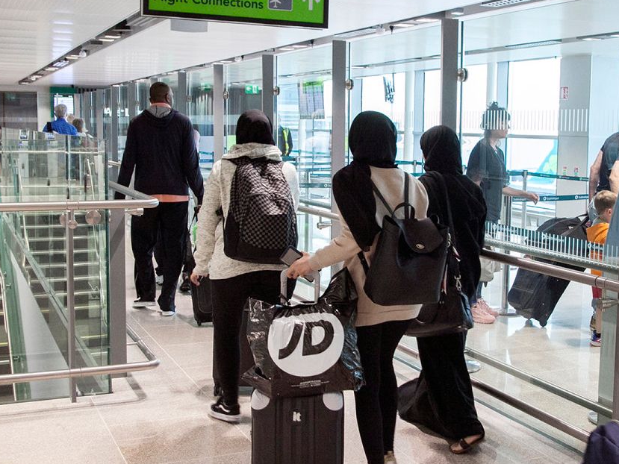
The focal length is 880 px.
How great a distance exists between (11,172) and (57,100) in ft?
73.6

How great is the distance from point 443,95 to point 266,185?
65.2 inches

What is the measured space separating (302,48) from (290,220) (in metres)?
5.54

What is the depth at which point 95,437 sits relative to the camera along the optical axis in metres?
4.19

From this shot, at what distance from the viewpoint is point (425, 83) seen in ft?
19.6

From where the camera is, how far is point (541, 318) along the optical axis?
172 inches

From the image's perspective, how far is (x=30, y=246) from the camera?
6397 millimetres

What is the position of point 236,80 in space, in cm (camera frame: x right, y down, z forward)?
(-98, -205, 1199)

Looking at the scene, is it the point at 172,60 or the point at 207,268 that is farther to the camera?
the point at 172,60

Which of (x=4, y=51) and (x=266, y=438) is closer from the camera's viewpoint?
(x=266, y=438)

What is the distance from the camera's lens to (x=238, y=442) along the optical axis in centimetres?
411

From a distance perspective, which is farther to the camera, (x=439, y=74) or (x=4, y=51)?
(x=4, y=51)

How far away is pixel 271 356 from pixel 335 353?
0.73ft

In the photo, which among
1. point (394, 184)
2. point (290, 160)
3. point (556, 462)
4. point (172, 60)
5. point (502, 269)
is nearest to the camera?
point (394, 184)

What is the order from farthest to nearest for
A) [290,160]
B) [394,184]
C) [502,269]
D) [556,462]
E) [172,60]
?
[172,60]
[290,160]
[502,269]
[556,462]
[394,184]

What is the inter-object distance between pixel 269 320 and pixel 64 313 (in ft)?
8.11

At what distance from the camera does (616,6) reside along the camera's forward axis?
3753mm

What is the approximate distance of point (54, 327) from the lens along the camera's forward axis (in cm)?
571

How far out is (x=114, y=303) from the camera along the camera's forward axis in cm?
520

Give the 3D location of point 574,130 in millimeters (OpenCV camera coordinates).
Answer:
(1270, -489, 4162)

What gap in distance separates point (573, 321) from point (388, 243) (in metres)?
1.63

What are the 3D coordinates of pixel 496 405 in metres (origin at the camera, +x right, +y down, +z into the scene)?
(0.99, 0.91, 4.61)

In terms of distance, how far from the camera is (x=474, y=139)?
16.1 feet
